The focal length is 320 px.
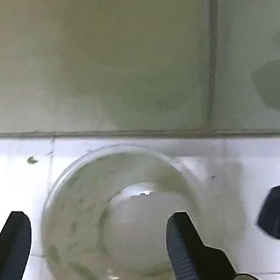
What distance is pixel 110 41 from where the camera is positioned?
213 mm

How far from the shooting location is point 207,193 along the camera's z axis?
456 millimetres

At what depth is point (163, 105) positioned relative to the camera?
33.8 centimetres

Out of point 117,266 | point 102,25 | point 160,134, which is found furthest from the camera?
point 160,134

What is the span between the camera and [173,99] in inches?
12.55

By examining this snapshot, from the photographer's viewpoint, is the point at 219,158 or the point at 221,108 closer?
the point at 221,108

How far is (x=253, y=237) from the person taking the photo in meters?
0.432

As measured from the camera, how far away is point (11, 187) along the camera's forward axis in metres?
0.516

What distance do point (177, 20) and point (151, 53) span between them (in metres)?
0.047

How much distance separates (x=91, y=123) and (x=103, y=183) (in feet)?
0.276

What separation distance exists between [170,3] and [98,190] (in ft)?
0.859

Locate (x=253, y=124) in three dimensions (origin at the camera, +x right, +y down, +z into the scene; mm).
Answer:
(146, -20, 394)

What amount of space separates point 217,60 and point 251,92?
2.92 inches

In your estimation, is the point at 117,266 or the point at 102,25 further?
the point at 117,266

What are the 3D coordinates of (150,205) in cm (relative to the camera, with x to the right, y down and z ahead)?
(1.5, 8.7, 42.5)

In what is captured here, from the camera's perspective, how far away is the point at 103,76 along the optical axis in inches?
10.67

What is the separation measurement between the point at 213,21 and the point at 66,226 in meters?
0.269

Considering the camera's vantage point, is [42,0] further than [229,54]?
No

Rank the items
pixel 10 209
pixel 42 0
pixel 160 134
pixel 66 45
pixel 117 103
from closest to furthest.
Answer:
pixel 42 0
pixel 66 45
pixel 117 103
pixel 160 134
pixel 10 209

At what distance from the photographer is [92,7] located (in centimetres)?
17.4

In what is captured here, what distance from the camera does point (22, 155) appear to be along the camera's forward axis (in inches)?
20.70

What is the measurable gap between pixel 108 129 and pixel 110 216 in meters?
0.120

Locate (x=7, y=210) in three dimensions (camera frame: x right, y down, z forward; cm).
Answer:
(-22.6, 12.2, 50.8)
